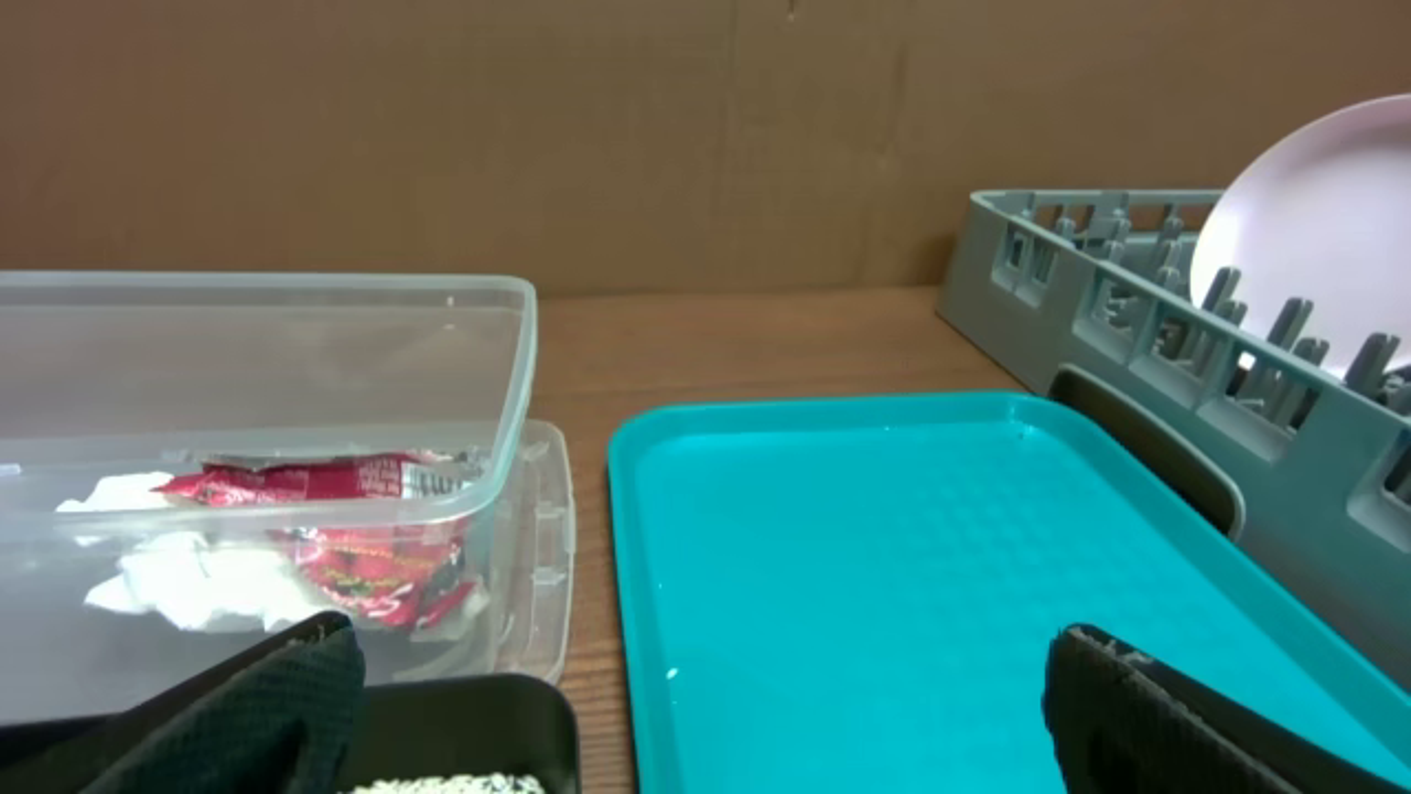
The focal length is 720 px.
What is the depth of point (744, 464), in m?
0.411
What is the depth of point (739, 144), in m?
0.574
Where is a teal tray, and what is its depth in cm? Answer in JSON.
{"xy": [869, 541], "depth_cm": 36.0}
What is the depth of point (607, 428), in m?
0.437
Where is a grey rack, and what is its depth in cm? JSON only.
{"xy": [1065, 294], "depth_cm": 48.1}
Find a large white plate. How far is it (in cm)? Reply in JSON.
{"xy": [1310, 219], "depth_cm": 48.6}
